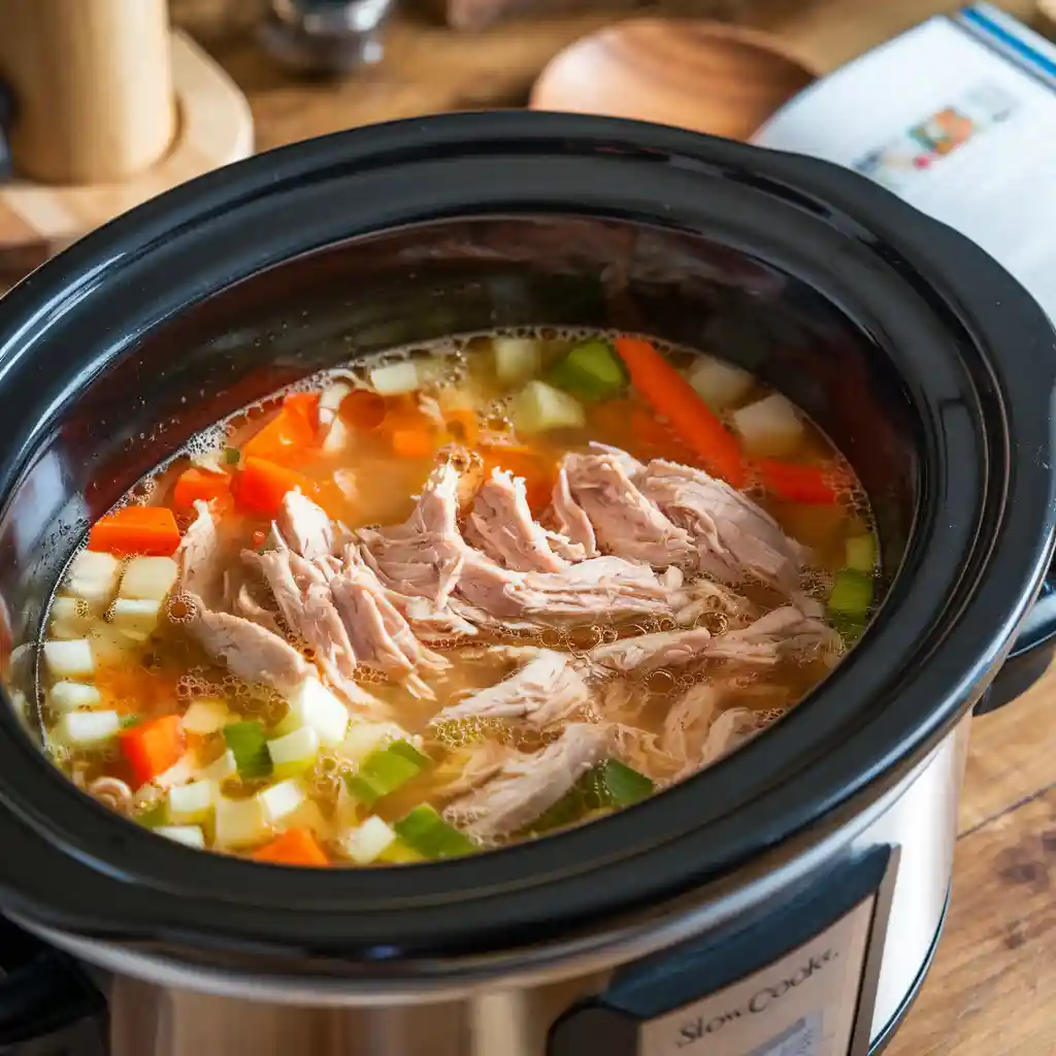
**Question:** Depth reading at the diced potato at <546, 408>?
A. 837mm
B. 429mm
C. 220mm
**Answer:** A

**Question:** Taking the chicken piece at <530, 784> as the closer one, how much farther is the white potato cube at <768, 427>?
A. 115mm
B. 228mm
C. 454mm
D. 902mm
**Answer:** A

**Question:** depth from camera for the point at <594, 392>
A. 843mm
B. 1795mm
**Answer:** A

**Question:** From the camera, how far is the carrot stick at <683, 408>?
A. 834mm
B. 1719mm
**Answer:** A

**Question:** What's the z-distance of the diced celery at <386, 772> from the camera?
A. 147mm
B. 425mm
C. 250mm
D. 724mm
**Answer:** D

**Question:** Roughly how much farther back than the point at <582, 288> is the wooden bowl at <674, 75>?
A. 774mm
B. 223mm
C. 415mm
**Answer:** B

**Question:** Depth reading at the point at <386, 654>?
A. 2634mm
B. 401mm
C. 751mm
D. 1407mm
**Answer:** C

